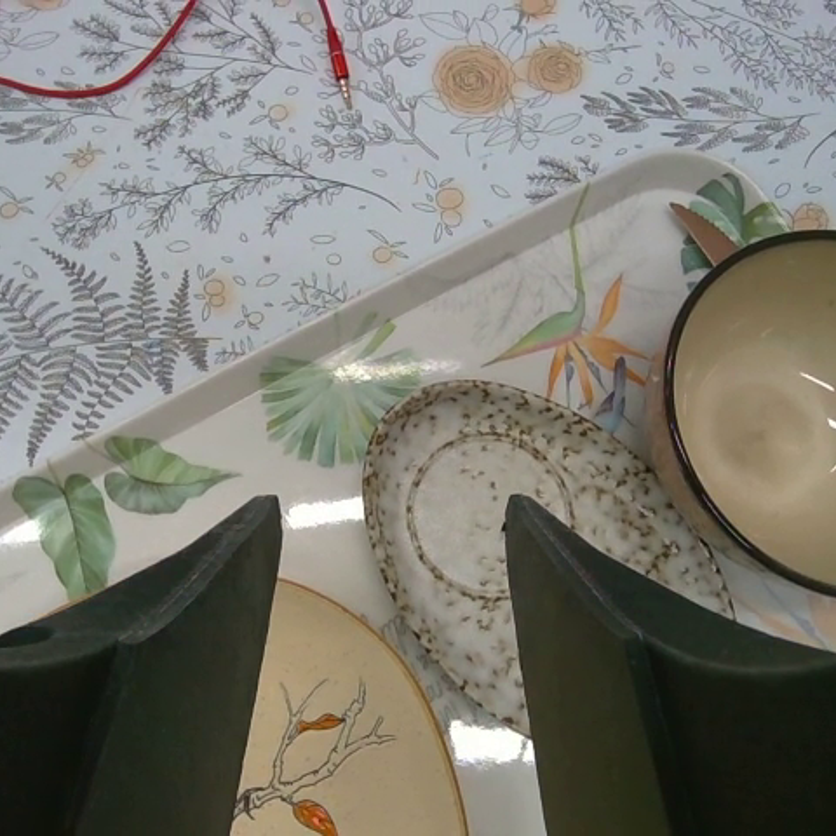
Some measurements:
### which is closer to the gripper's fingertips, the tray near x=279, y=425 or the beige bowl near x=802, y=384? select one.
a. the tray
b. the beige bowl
a.

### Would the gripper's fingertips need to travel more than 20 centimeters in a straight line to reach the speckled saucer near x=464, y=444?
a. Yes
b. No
b.

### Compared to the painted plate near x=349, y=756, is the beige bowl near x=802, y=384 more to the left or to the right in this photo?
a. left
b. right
b.

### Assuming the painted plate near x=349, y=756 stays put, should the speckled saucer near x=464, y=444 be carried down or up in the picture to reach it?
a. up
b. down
b.

